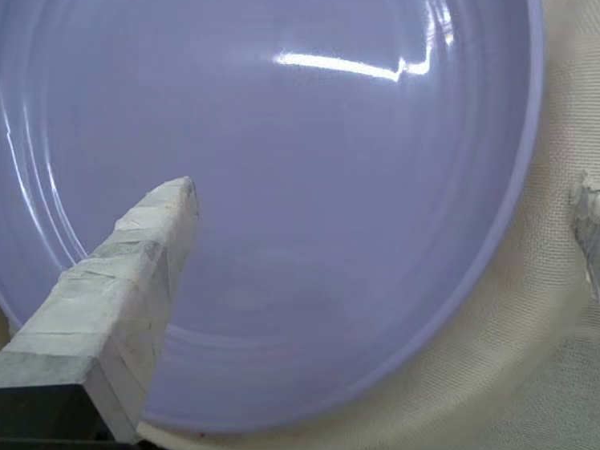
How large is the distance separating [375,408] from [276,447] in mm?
35

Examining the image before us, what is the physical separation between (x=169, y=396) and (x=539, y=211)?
4.56 inches

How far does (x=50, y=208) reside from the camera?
19.3 centimetres

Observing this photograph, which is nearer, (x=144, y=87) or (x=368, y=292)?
(x=368, y=292)

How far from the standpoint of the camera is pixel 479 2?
0.12m

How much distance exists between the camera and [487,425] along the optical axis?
14.0 centimetres

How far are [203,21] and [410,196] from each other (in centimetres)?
9.4

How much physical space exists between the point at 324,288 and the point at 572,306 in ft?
0.21

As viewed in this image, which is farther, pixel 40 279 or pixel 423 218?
pixel 40 279

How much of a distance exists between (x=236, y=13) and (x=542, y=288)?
0.12 metres

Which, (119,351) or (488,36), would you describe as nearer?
(119,351)

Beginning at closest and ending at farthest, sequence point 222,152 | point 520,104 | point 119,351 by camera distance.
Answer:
point 119,351
point 520,104
point 222,152

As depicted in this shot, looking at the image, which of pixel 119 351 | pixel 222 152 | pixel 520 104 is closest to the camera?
pixel 119 351

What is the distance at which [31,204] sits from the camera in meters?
0.19

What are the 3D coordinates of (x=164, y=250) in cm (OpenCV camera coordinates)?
(-2.6, 0.5, 10.2)

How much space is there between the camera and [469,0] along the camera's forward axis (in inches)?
4.89

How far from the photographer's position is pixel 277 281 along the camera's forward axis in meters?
0.15

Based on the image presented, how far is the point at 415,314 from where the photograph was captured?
0.13 m

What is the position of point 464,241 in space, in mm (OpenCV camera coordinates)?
(40, 4, 122)

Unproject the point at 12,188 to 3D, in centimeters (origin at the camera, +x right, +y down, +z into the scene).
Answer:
(-10.2, -1.3, 19.5)

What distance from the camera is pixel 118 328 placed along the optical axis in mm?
84

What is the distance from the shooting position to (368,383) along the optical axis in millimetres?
129

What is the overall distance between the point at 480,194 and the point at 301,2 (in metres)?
0.08
